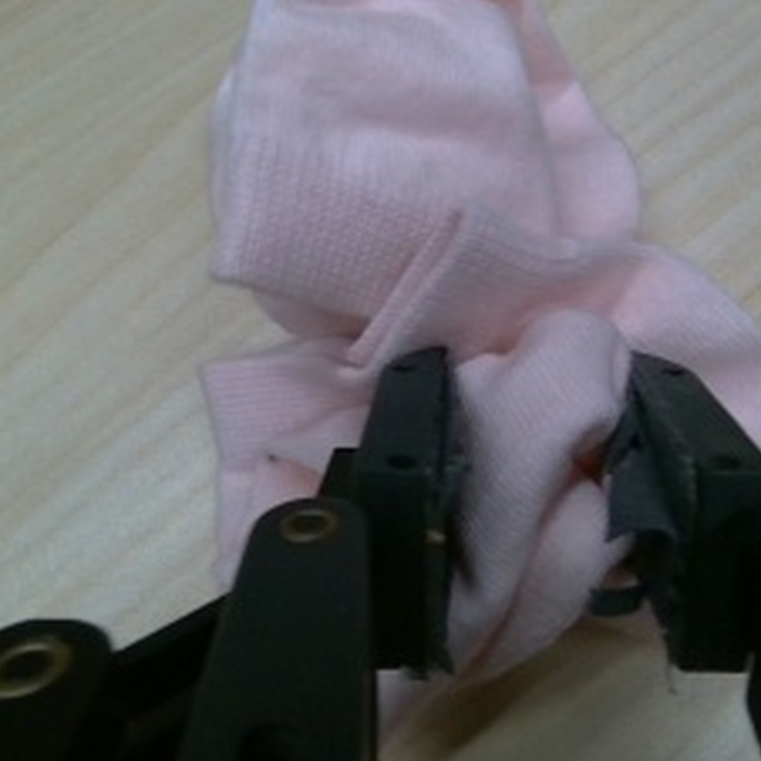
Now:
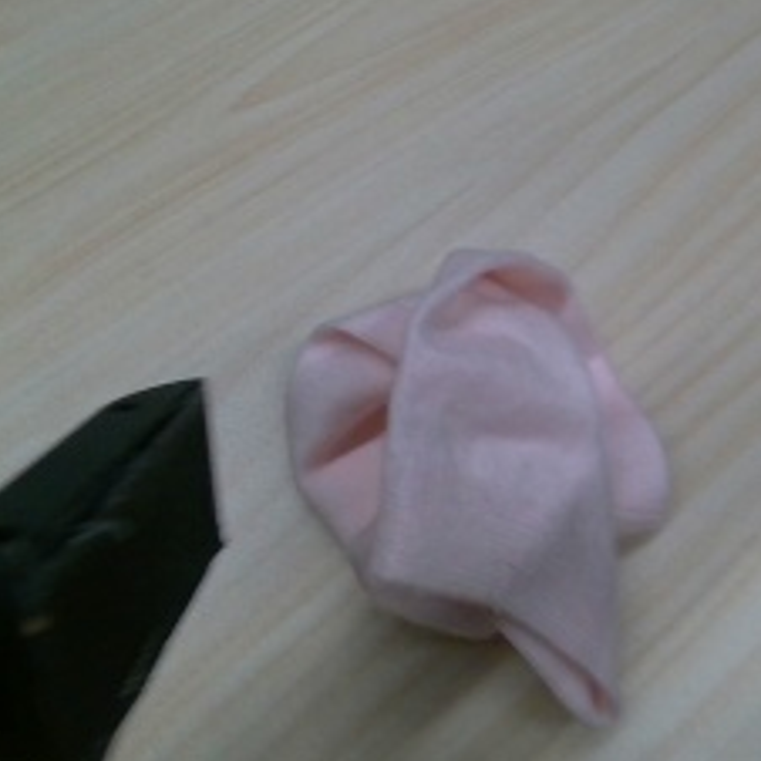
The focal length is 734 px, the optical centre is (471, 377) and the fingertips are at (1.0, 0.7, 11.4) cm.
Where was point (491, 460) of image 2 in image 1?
[377, 156]
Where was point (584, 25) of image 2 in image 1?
out of view
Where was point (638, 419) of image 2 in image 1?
[608, 141]
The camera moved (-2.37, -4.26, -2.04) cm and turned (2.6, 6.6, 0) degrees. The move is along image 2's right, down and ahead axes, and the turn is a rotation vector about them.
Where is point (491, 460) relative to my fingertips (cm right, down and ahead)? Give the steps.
In image 1: (377, 156)
Lens distortion: small
Without the rotation = (377, 156) rotated by (-2.6, -6.6, 0) degrees = (291, 188)
Disparity in y = 188 - 460 = -272 px
Pixels from centre = 188 - 377 = -189 px
Depth = (focal length * move down - pixels from centre * move ahead) / disparity = (734 * (-4.26) - (-189) * (-2.04)) / (-272) = (-3126.84 - 385.56) / (-272) = -3512.4 / (-272) = 12.9 cm
Right of the camera = (x - centre x) * depth / focal length = (491 - 471) * 12.9 / 734 = 0.4 cm
Down from the camera = (y - centre y) * depth / focal length = (460 - 377) * 12.9 / 734 = 1.5 cm
From the fingertips = (right, down, depth) - fingertips = (0.4, 1.5, 12.9) - (1.0, 0.7, 11.4) = (-0.6, 0.8, 1.5) cm
Would closing now pinch that exact spot? maybe
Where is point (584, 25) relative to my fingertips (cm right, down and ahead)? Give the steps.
In image 1: out of view, so can't triangulate
Depth ≈ 20.0 cm
Right of the camera = (x - centre x) * depth / focal length = (584 - 471) * 20.0 / 734 = 3.1 cm
Down from the camera = (y - centre y) * depth / focal length = (25 - 377) * 20.0 / 734 = -9.6 cm
From the fingertips = (right, down, depth) - fingertips = (3.1, -9.6, 20.0) - (1.0, 0.7, 11.4) = (2.1, -10.3, 8.6) cm
Would closing now pinch that exact spot? no
